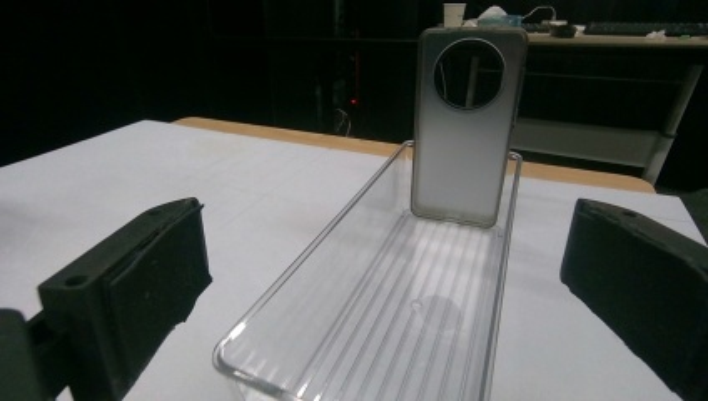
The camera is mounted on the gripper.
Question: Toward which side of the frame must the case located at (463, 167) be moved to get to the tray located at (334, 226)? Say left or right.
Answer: left

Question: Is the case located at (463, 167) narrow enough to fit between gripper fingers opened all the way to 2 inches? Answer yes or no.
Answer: no

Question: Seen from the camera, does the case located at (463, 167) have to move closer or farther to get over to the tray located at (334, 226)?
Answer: closer

